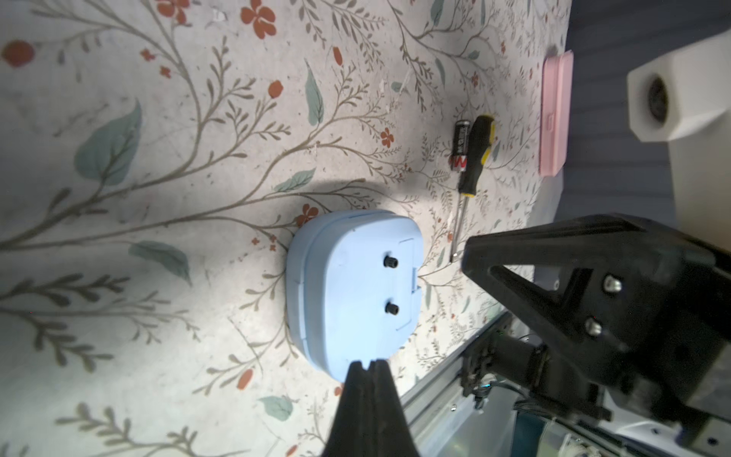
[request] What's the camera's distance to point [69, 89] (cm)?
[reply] 8.4 centimeters.
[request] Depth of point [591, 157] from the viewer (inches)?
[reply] 21.5 inches.
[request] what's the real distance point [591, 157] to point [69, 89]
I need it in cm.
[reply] 74.8 centimeters.
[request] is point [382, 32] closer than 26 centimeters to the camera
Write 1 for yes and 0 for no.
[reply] 1
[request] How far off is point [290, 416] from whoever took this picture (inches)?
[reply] 6.4 inches.
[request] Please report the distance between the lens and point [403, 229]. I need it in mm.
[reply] 155 millimeters.
